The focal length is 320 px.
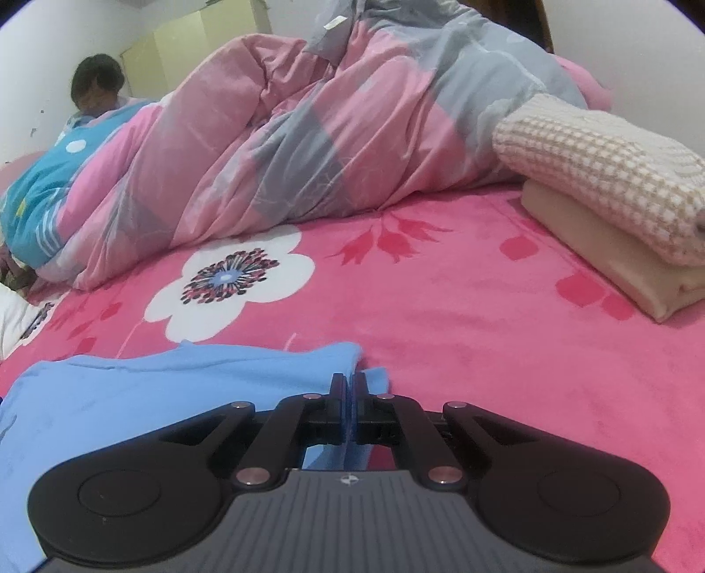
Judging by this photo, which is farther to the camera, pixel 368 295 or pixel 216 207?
pixel 216 207

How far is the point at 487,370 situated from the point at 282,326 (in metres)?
0.168

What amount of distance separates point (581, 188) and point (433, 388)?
0.207 meters

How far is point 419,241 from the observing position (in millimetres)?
347

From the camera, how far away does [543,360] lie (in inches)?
6.92

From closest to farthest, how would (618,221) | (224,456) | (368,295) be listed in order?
(224,456), (618,221), (368,295)

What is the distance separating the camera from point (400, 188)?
42.8cm

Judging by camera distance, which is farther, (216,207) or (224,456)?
(216,207)

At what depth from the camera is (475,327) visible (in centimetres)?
22.0

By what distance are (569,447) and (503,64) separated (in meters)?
0.522

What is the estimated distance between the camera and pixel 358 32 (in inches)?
16.08

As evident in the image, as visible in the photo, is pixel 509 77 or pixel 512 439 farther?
pixel 509 77

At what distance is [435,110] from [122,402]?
1.584 feet

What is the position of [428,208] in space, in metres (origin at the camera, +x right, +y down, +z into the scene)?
(0.102, -0.121, 0.411)

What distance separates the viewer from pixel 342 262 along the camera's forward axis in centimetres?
34.8

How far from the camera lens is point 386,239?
1.210ft

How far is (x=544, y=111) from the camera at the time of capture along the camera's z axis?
0.889 feet

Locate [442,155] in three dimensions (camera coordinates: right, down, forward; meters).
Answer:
(0.123, -0.193, 0.396)

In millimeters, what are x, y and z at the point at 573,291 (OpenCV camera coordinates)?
(180, -8, 222)

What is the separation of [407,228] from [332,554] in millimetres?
372

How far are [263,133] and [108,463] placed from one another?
1.483ft

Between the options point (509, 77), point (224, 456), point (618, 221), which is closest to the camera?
point (224, 456)

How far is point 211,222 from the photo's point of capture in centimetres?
46.2
